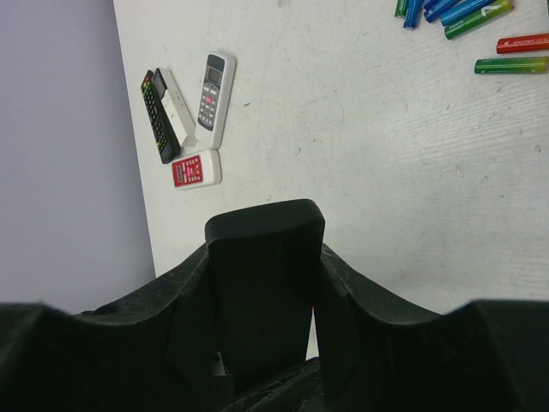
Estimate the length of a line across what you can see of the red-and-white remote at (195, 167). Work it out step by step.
Actual size ≈ 5.0 cm
Edges: (193, 155), (199, 186)
Size in pixels = √((199 − 193)² + (186 − 155)²) = 32 px
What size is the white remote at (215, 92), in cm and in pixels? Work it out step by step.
Actual size ≈ 13.3 cm
Edges: (206, 146), (223, 53)
Size in pixels = √((223 − 206)² + (146 − 53)²) = 95 px
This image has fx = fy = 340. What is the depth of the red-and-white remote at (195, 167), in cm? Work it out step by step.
Depth = focal length × actual size ÷ size in pixels = 340 × 5.0 ÷ 32 = 53.1 cm
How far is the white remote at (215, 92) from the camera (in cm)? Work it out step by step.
Depth = focal length × actual size ÷ size in pixels = 340 × 13.3 ÷ 95 = 47.6 cm
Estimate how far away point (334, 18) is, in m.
0.34
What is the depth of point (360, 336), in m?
0.07
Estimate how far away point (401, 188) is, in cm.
31.0
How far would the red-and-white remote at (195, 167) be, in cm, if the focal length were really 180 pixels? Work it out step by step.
Depth = focal length × actual size ÷ size in pixels = 180 × 5.0 ÷ 32 = 28.1 cm
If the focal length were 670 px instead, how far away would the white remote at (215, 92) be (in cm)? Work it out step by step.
Depth = focal length × actual size ÷ size in pixels = 670 × 13.3 ÷ 95 = 93.8 cm
